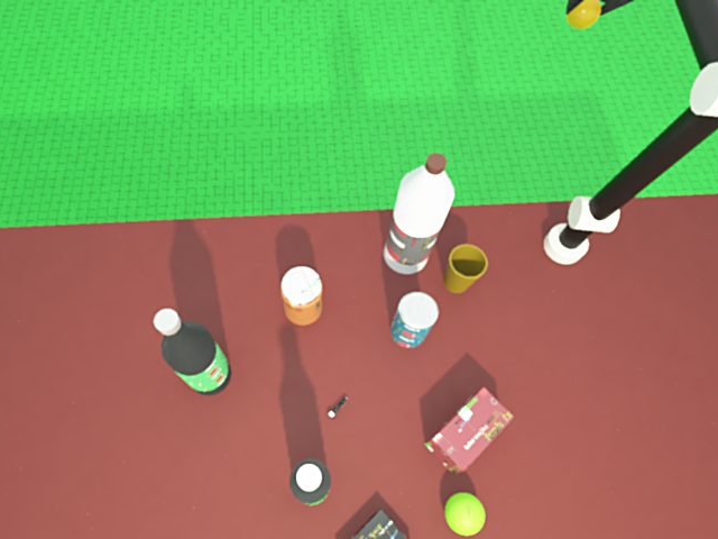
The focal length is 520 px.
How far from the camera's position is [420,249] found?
37.46 inches

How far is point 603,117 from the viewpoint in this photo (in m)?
2.205

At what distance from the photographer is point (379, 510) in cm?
83.7

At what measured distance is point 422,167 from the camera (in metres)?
0.811

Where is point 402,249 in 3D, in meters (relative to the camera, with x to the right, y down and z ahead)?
(0.079, -0.036, 0.962)

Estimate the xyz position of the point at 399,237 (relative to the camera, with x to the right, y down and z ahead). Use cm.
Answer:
(7.3, -5.7, 93.3)

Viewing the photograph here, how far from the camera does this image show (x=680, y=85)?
7.558 feet

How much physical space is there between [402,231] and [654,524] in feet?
2.080

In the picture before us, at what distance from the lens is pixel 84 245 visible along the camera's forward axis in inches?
40.34

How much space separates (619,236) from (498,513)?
0.612 metres

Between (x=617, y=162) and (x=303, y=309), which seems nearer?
(x=303, y=309)

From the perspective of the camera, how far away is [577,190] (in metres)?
2.044

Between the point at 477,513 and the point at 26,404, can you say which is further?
the point at 26,404

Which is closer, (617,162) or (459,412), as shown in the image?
(459,412)

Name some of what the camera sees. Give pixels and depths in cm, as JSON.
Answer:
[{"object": "bottle", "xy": [310, 481], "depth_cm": 66.0}, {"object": "ball", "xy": [585, 15], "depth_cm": 109.9}, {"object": "jar", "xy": [302, 295], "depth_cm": 88.5}]

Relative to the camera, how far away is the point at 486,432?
33.75 inches

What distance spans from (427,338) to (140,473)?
55.7 centimetres

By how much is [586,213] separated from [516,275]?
18.2 cm
